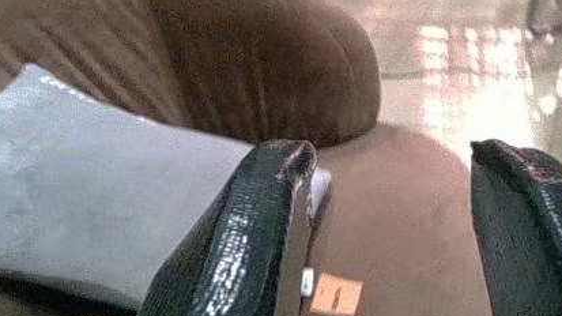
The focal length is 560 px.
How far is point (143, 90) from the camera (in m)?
0.797
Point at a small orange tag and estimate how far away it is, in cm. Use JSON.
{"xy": [336, 294], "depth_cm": 58.6}
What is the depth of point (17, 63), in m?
0.702
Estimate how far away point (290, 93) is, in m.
0.855
